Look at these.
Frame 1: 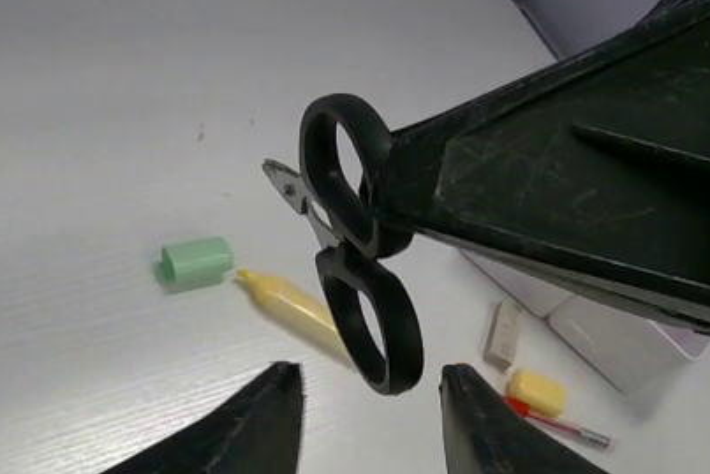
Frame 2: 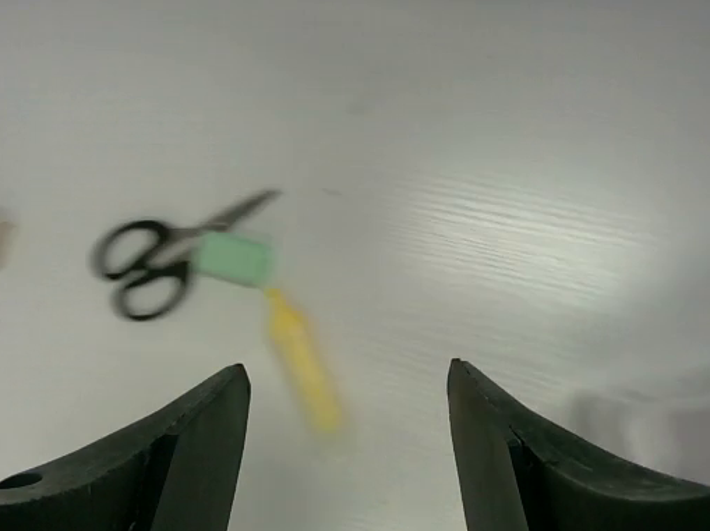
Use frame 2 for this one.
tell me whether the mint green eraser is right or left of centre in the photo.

left

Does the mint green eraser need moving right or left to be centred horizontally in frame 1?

right

